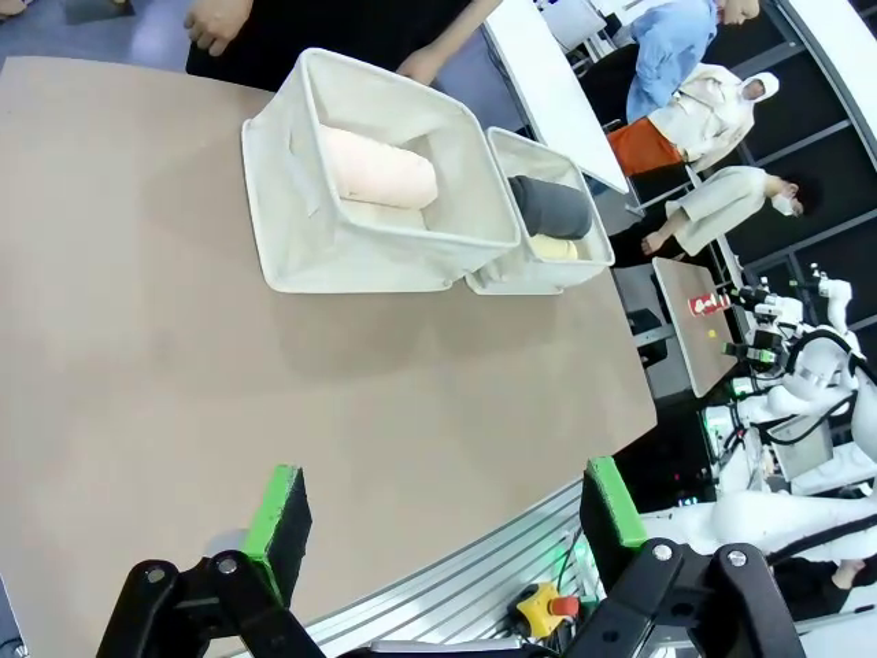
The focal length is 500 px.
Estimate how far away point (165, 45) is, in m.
1.395
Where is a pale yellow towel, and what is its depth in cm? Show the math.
Position in the image: (373, 172)
Edges: (369, 202), (383, 143)
Apparent size = sqrt((383 - 369)**2 + (202 - 143)**2) = 61 px
Real size ~ 7.4 cm
Distance from the camera = focal length * real size / apparent size = 500 * 7.4 / 61 = 60.7 cm
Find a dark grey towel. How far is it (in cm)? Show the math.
Position in the image: (555, 211)
Edges: (546, 235), (552, 183)
Apparent size = sqrt((552 - 546)**2 + (235 - 183)**2) = 52 px
Real size ~ 7.8 cm
Distance from the camera = focal length * real size / apparent size = 500 * 7.8 / 52 = 75.0 cm
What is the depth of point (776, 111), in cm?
310.2
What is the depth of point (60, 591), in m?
0.253
